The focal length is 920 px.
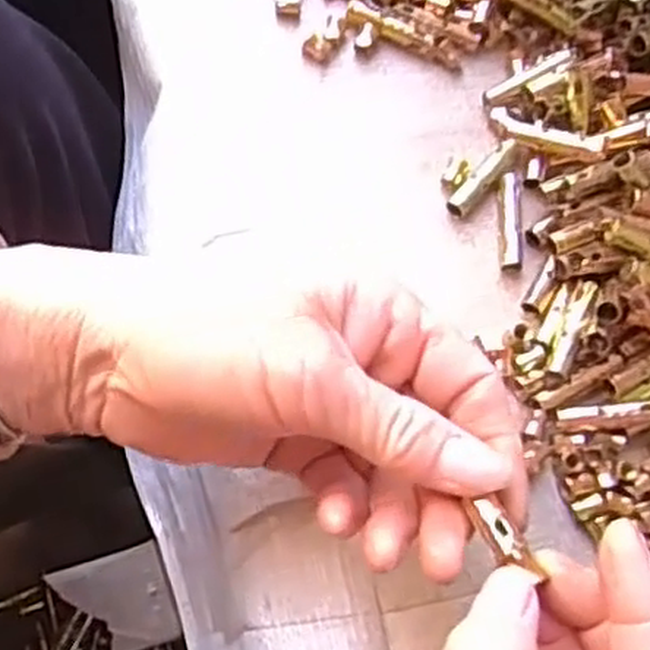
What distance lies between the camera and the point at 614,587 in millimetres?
224

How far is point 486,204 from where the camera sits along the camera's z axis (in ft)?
1.20

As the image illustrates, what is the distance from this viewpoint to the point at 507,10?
1.269 ft

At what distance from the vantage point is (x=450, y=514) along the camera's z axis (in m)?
0.26

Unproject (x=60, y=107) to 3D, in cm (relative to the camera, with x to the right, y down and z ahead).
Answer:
(-10.2, -8.4, 35.9)

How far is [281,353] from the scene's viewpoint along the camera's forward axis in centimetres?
24.7

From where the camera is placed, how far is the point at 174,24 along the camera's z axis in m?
0.38

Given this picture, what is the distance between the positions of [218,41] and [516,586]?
25.0cm

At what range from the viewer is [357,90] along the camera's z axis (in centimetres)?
38.2

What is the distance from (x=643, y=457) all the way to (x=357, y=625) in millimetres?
120

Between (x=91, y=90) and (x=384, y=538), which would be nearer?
(x=384, y=538)

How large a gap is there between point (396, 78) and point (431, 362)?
0.16 m

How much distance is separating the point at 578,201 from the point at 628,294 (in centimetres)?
4.5

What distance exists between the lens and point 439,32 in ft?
1.26

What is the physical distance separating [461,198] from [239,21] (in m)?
0.12

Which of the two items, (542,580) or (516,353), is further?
(516,353)

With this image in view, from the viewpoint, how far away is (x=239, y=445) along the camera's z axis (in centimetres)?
27.2

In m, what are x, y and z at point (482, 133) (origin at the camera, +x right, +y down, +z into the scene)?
(0.065, -0.079, 0.379)

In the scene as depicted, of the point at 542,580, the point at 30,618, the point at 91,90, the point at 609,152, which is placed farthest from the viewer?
the point at 30,618

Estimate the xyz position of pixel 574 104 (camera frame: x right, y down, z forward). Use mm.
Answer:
(100, -88, 367)

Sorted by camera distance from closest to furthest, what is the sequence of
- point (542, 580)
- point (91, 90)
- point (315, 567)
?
point (542, 580) → point (315, 567) → point (91, 90)

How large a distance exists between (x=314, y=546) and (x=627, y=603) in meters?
0.12
